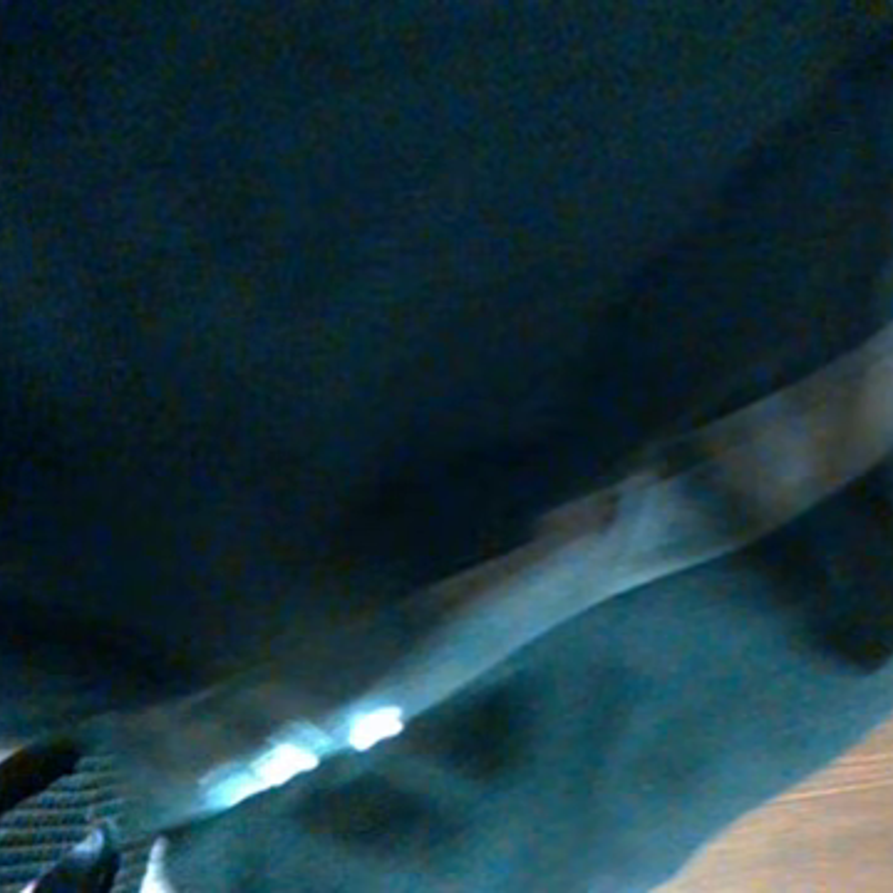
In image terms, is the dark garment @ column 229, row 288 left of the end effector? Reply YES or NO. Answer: YES
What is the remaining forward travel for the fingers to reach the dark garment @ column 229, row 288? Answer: 0.9 cm
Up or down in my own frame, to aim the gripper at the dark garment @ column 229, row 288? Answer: up
